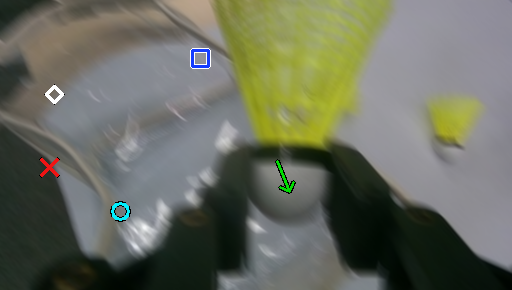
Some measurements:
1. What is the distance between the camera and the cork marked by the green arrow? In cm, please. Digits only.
9.1
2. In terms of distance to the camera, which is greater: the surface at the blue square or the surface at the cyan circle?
surface at the blue square
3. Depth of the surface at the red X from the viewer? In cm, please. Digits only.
101.8
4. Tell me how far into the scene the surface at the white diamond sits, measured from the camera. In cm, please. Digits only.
27.2
